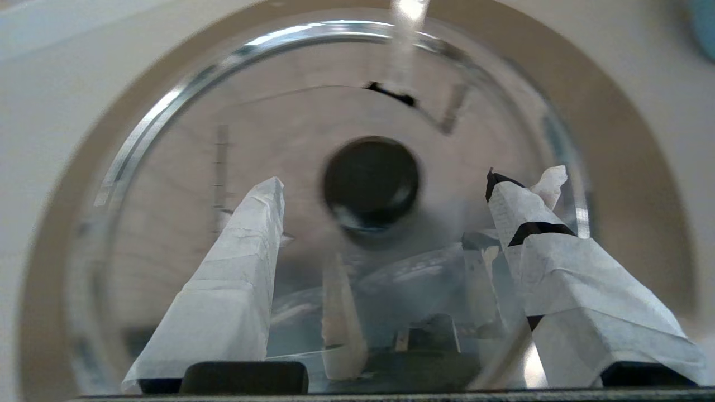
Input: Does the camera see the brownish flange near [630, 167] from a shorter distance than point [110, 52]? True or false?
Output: True
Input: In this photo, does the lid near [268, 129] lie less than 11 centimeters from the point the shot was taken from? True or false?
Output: False
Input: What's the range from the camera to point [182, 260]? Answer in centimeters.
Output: Somewhere near 17.9 centimeters.
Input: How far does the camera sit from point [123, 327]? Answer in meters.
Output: It's about 0.169 meters away.
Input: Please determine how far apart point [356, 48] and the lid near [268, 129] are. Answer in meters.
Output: Roughly 0.070 meters.
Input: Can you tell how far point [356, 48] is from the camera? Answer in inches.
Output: Its depth is about 8.3 inches.
